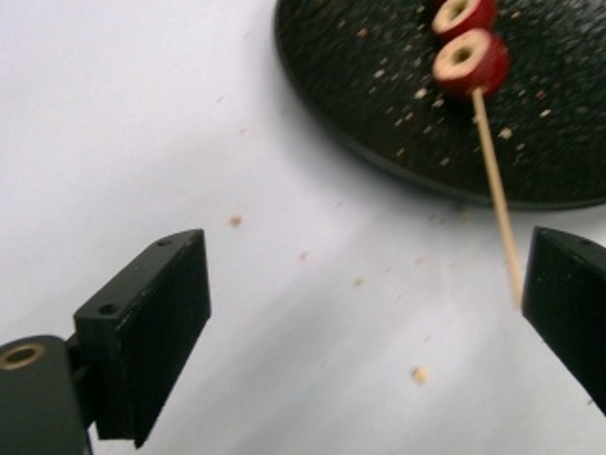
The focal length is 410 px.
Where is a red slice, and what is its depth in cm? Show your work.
Location: (470, 63)
Endpoints: (449, 43), (496, 90)
Size in the image = √((496 − 449)² + (90 − 43)²) = 66 px
Actual size ≈ 3.2 cm
Depth = focal length × actual size ÷ size in the image = 410 × 3.2 ÷ 66 = 19.9 cm
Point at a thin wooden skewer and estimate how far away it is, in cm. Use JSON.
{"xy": [491, 162], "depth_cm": 17.1}
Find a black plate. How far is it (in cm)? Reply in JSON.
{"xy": [593, 105], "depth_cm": 19.9}
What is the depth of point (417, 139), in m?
0.18
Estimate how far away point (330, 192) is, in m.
0.18
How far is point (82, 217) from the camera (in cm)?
16.7
